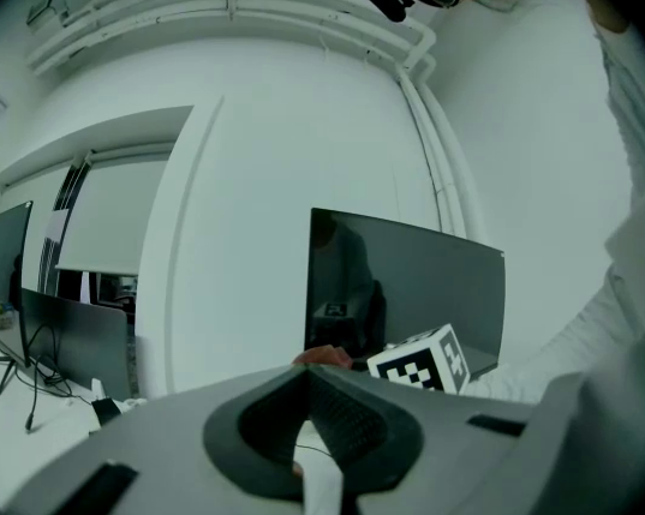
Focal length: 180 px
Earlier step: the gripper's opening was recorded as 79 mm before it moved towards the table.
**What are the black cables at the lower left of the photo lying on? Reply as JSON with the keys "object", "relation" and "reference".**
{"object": "black cables", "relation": "on", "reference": "white table"}

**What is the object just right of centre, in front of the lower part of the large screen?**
It is a cube with black and white square patterns on its faces.

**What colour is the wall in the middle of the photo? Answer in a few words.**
White or very pale

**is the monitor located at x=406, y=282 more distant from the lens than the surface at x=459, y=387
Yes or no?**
yes

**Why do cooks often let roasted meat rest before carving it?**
Resting helps the meat keep more of its juices when it is cut.

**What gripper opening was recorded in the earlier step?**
The recorded gripper opening was 79 mm.

